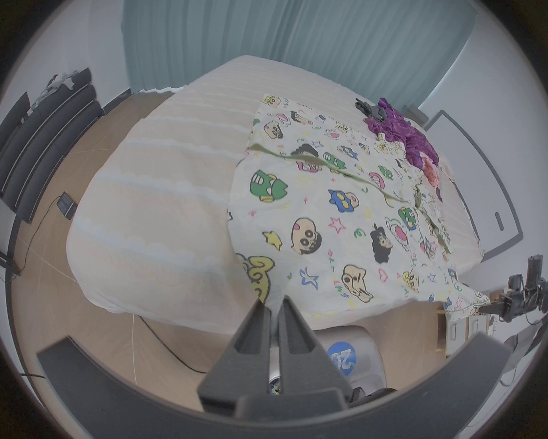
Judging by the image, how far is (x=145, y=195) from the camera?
14.1cm

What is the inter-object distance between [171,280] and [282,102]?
0.439 m

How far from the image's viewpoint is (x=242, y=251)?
0.459ft

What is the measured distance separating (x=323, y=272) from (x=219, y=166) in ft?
0.604

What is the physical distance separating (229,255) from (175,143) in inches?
7.65

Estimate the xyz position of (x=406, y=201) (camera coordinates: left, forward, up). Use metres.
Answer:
(-0.303, 0.265, 0.042)

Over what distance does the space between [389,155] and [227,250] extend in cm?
52.2

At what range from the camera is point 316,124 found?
321 millimetres

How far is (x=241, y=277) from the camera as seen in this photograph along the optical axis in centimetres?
13.5

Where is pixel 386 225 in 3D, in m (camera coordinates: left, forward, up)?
(-0.191, 0.212, -0.011)

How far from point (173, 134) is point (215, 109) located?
0.119 metres

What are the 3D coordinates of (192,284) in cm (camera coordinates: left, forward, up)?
(7.5, 12.1, -6.0)

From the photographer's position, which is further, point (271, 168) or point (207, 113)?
point (207, 113)

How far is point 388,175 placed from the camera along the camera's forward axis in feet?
0.999

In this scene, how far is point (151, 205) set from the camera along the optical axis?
13.8 centimetres

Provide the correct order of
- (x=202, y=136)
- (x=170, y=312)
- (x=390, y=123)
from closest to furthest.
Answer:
(x=170, y=312), (x=202, y=136), (x=390, y=123)

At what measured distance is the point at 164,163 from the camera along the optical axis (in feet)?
0.552

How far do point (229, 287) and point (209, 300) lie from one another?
2.3 centimetres

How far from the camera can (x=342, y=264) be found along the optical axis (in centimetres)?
15.6

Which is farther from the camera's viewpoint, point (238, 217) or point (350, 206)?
point (350, 206)

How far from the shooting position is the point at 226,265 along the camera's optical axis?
13.6 centimetres

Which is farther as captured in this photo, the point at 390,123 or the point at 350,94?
the point at 350,94

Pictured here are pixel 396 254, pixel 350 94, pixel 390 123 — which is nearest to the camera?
pixel 396 254
